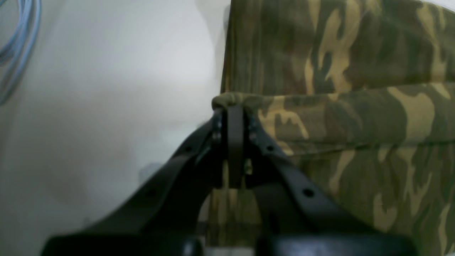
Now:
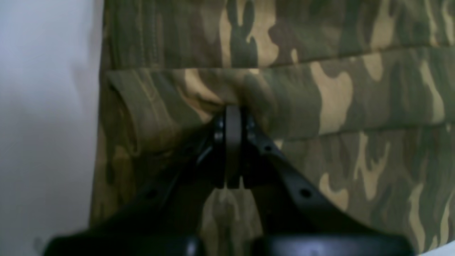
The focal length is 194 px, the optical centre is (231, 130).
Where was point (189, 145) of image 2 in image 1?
on the gripper
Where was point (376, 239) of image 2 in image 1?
on the gripper
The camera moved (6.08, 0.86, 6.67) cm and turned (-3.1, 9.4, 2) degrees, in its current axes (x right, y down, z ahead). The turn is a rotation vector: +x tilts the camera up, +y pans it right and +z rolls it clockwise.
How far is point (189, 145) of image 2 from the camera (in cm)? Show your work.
In image 1: it moves with the camera, so can't triangulate
Depth ~ 8.8 cm
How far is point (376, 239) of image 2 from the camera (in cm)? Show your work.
In image 1: it moves with the camera, so can't triangulate
Depth ~ 4.0 cm
